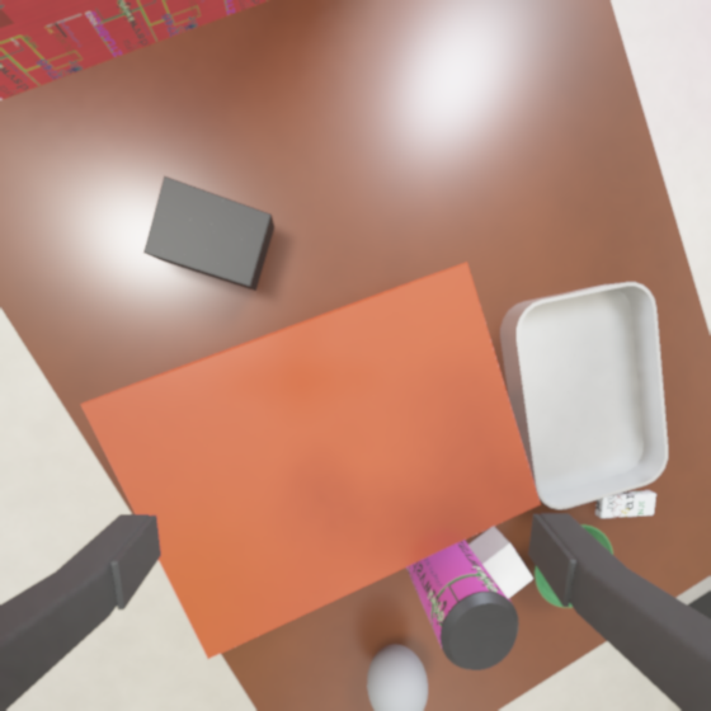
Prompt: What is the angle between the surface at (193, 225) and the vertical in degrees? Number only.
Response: 90

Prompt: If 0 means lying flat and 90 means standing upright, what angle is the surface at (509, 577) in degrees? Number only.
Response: 0

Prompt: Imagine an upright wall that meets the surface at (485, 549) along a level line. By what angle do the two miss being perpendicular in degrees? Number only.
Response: 90

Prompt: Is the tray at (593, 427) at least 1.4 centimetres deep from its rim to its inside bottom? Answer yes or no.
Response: yes

